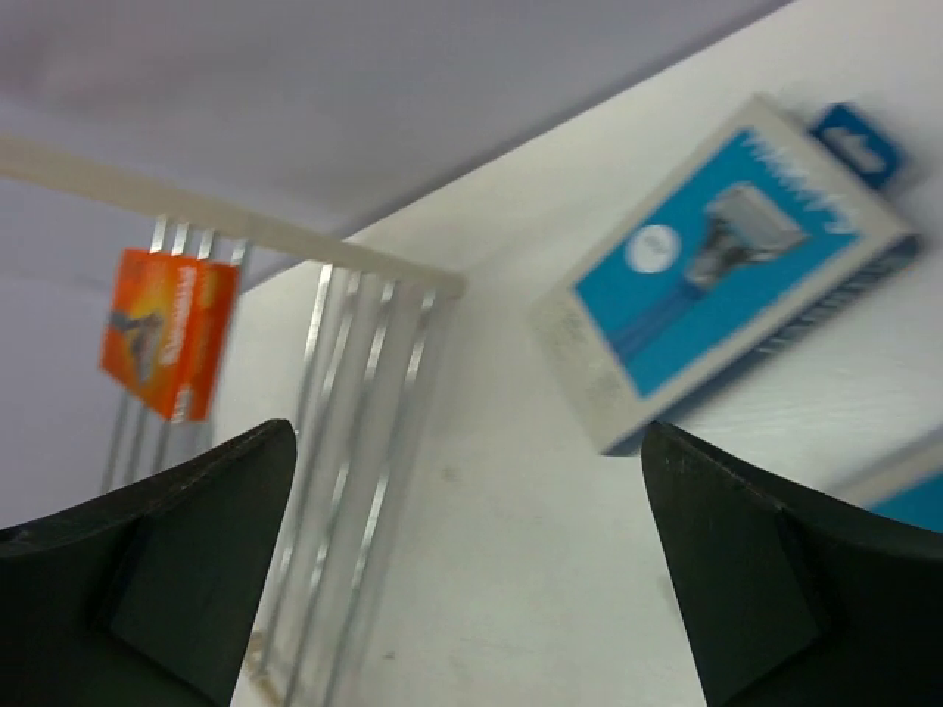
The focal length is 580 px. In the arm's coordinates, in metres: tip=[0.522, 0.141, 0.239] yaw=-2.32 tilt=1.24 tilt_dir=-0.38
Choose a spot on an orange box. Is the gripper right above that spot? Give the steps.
Orange box: pixel (171, 302)
Where the gripper would land: (777, 453)
Error right in the image ≈ -0.273 m
Error up in the image ≈ 0.094 m
Image right, in the arm's axes = (cos(yaw), sin(yaw)) = (cos(-2.32), sin(-2.32)) = (-0.681, -0.732)
Image up, in the arm's axes = (-sin(yaw), cos(yaw)) = (0.732, -0.681)
Move = error right · image right + error up · image up = -0.273 · (-0.681, -0.732) + 0.094 · (0.732, -0.681) = (0.255, 0.136) m
Goal = tip + move = (0.522, 0.141) + (0.255, 0.136) = (0.777, 0.277) m
Distance to move = √(0.255² + 0.136²) = 0.289 m
Lined up (within 0.02 m)? 0.289 ≥ 0.02, so no
